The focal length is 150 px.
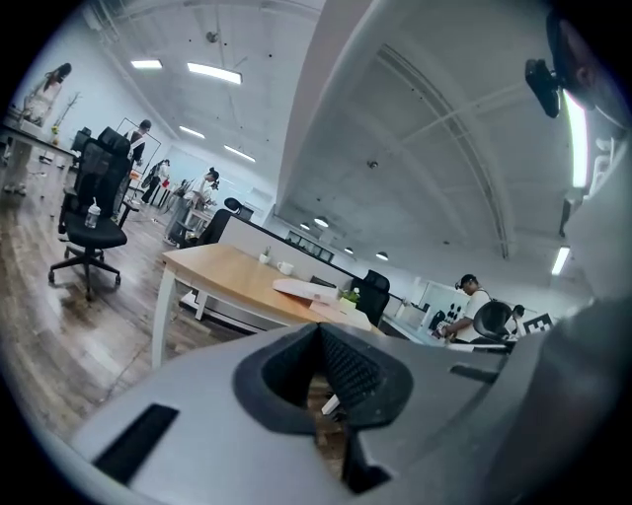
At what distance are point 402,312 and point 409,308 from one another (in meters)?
0.15

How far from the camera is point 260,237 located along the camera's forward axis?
122.9 centimetres

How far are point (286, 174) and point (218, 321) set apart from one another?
2.60 meters

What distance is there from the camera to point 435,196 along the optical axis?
2.90 m

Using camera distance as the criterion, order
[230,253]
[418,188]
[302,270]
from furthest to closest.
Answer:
[418,188] > [302,270] > [230,253]

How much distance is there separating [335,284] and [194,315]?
4.561 ft

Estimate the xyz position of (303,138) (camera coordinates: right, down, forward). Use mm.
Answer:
(-157, -1307, 1502)

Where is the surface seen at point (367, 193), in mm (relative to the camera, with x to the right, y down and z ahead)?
(1526, -1688, 4194)

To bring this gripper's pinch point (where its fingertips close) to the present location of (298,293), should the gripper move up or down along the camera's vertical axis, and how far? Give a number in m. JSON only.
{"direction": "down", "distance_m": 0.159}

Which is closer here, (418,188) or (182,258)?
(182,258)

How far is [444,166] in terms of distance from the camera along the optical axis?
6.857 ft

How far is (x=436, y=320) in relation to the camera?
2.21m

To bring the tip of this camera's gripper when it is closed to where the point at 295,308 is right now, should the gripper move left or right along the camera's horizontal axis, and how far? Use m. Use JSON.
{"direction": "left", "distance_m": 0.102}

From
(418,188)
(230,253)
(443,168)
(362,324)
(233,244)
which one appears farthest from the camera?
(418,188)

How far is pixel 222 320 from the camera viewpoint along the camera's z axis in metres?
1.17

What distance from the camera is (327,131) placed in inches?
105.12

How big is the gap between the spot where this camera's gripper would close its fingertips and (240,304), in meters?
0.50

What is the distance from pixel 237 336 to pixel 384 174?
4.04 metres

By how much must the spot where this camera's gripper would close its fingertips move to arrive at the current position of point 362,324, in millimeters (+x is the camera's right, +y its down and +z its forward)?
(213, 311, 547)

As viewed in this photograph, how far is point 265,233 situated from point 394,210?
4.33 metres

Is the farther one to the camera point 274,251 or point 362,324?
point 274,251

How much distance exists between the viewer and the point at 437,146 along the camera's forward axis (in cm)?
181.8

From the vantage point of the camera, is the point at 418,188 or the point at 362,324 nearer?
the point at 362,324

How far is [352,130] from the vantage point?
7.983 feet

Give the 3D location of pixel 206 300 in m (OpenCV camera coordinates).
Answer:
(-1.006, 0.464, 1.140)

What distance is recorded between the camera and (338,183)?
434.7cm

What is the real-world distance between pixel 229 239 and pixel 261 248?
0.28 metres
